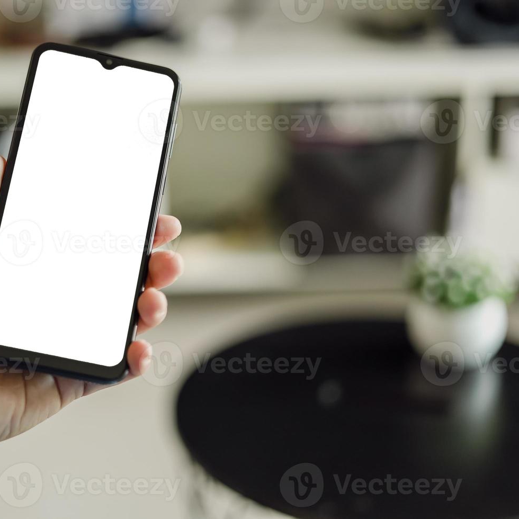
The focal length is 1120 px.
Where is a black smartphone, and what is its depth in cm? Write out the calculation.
Position in the image: (77, 213)
Edge pixels: (42, 369), (109, 54)
Apparent size = √((109 - 42)² + (369 - 54)²) = 322 px
Physical size ≈ 15.8 cm
Distance = focal length · physical size / apparent size = 1120 · 15.8 / 322 = 55.0 cm
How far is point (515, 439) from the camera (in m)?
0.618
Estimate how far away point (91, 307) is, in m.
0.543
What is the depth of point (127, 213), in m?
0.551
